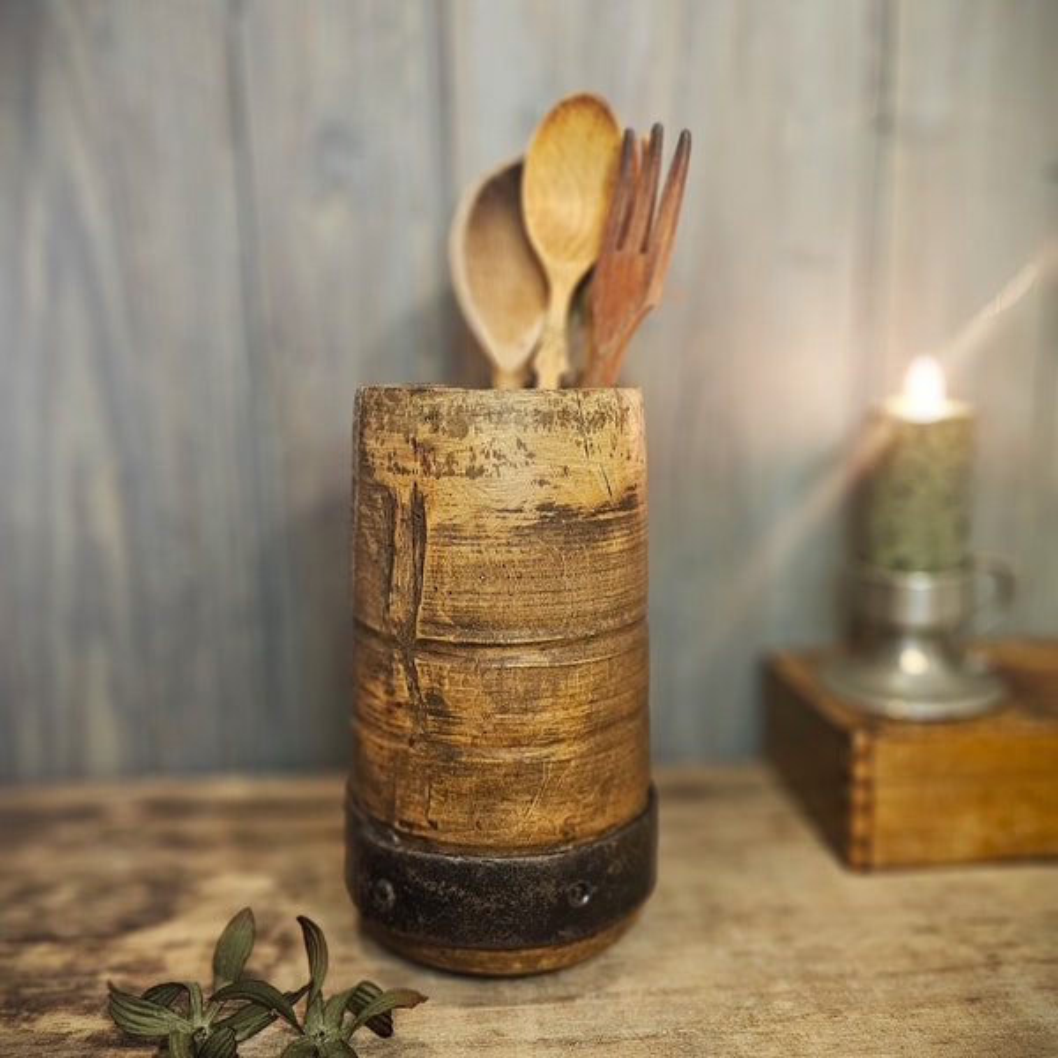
Measure the width of the metal candle holder at (921,642) from the image. Reply in plain English. Answer: Edge to edge, the metal candle holder at (921,642) spans 3.2 inches.
Give me the width of the wooden spoon at (568,208), please. Reply in plain English. Answer: The span of the wooden spoon at (568,208) from edge to edge is 1.2 inches.
Give me the direct distance from the lit candle at (917,478) to the wooden spoon at (568,208). Reply in plain English. Answer: The actual distance between the lit candle at (917,478) and the wooden spoon at (568,208) is close to 7.3 inches.
